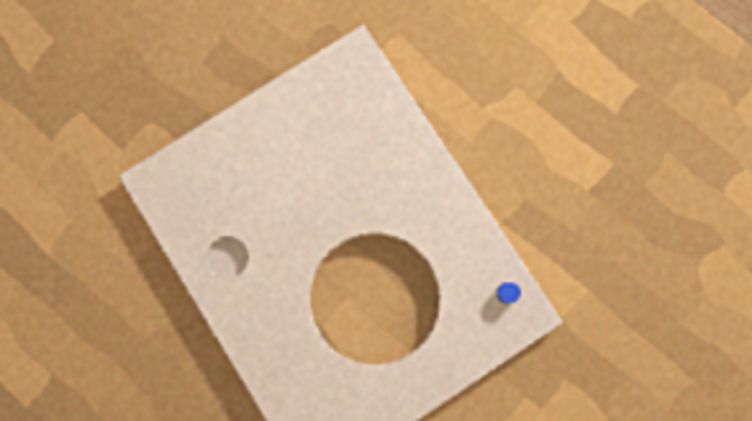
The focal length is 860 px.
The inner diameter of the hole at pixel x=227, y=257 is 1.7 cm.
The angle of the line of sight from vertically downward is 7 deg.
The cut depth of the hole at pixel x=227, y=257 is 0.6 cm.
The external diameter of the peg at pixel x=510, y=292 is 0.8 cm.
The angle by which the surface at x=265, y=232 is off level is 0 deg.
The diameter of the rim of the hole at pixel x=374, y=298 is 5.2 cm.
